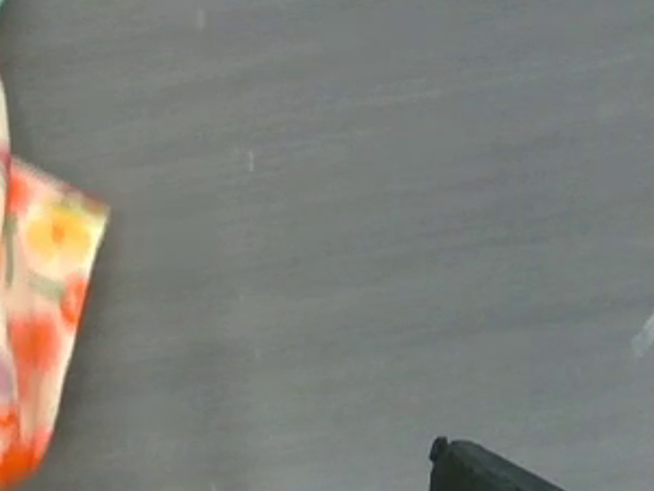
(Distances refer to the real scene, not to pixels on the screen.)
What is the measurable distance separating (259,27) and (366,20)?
0.05m

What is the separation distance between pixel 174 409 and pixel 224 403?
20 millimetres

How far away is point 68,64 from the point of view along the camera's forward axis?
40.9 cm

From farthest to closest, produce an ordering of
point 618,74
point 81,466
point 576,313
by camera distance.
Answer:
1. point 618,74
2. point 576,313
3. point 81,466

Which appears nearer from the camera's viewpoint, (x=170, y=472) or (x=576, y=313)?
(x=170, y=472)

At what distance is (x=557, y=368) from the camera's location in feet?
1.27

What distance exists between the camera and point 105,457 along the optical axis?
35.5 centimetres

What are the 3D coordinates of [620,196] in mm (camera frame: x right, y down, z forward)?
(117, -19, 414)

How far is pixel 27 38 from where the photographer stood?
41.1 centimetres

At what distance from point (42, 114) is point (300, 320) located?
143 millimetres

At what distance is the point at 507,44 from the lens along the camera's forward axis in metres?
0.43

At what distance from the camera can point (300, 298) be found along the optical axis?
15.15 inches

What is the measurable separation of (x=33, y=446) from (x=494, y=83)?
0.805 feet

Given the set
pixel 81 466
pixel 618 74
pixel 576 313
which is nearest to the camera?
pixel 81 466

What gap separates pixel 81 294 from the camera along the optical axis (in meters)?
0.35

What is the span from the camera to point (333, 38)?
426mm

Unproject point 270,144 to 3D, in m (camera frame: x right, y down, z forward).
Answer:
(-0.026, -0.042, 0.406)

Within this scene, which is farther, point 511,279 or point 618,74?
point 618,74

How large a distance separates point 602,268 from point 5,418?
244mm

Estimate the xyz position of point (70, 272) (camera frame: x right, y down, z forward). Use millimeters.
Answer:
(-99, 10, 351)

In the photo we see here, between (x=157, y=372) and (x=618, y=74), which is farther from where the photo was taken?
(x=618, y=74)

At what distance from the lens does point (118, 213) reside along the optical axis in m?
0.39

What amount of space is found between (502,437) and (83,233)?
181 mm
